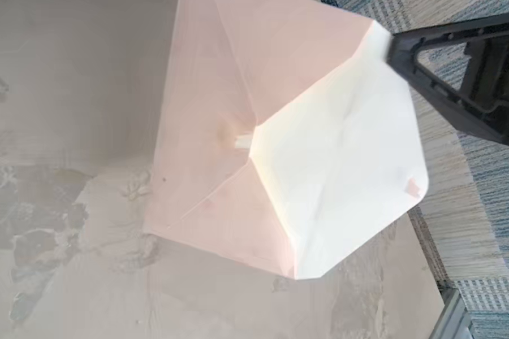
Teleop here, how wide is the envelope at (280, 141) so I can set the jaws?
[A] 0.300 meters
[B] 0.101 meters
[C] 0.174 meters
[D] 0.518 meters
C
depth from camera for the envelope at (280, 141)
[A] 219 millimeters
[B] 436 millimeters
A
